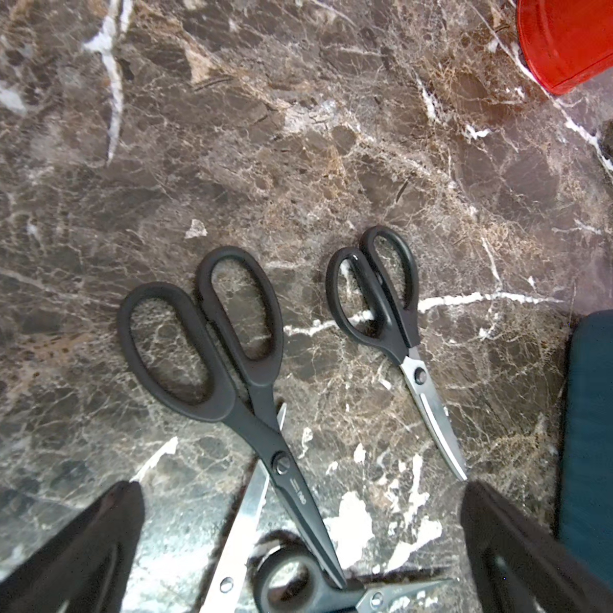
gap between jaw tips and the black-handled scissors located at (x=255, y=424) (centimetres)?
About 7.1cm.
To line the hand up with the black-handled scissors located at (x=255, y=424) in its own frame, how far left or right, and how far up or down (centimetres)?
2.1cm left, then 3.3cm down.
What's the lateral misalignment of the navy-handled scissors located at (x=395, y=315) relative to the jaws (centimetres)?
5.6cm right.
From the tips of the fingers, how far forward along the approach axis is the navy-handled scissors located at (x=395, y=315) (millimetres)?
About 116mm.
